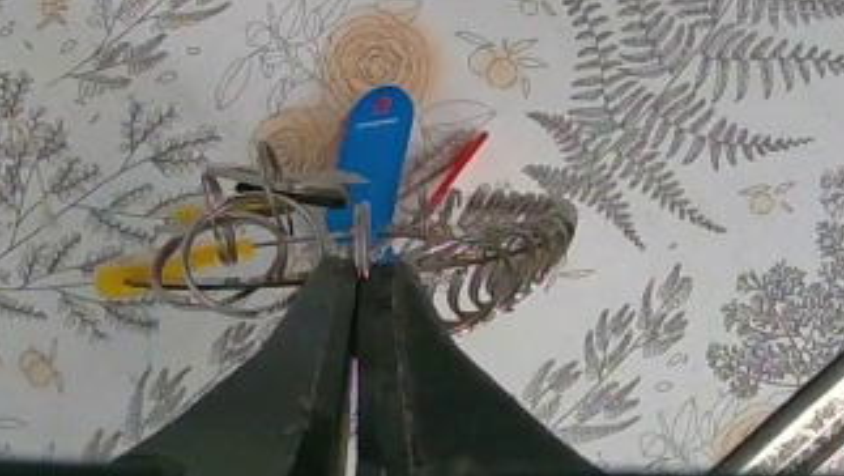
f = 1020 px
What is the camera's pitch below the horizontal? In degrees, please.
86°
